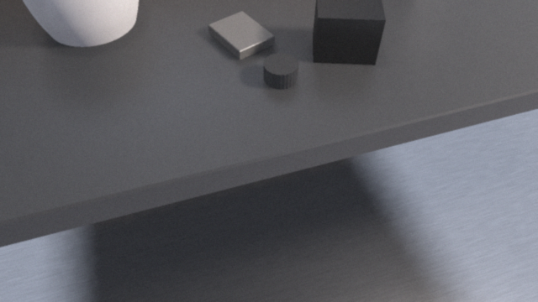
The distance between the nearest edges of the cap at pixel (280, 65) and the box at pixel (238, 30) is 3 cm.
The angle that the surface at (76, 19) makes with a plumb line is 9°.
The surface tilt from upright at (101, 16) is 9°.
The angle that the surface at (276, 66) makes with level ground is 0°.
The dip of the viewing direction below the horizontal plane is 49°.
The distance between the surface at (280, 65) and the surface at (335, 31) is 6 cm.
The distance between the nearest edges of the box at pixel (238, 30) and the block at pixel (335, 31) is 4 cm.
